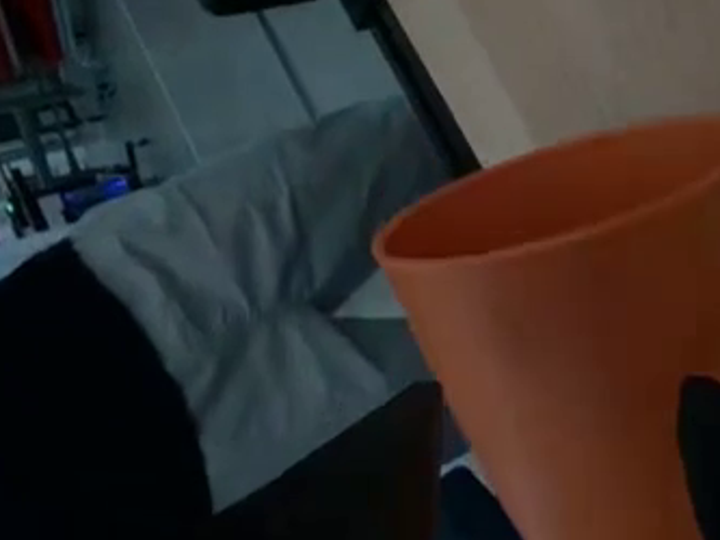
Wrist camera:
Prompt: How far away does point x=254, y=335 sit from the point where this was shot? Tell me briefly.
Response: Around 654 millimeters.

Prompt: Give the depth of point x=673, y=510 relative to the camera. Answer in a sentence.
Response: Point x=673, y=510 sits about 123 millimeters away.

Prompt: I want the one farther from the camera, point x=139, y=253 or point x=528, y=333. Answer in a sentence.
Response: My answer is point x=139, y=253.

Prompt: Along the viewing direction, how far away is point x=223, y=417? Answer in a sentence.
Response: It's 630 millimeters away.

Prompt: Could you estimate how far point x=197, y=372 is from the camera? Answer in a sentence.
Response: I'd estimate 629 millimeters.

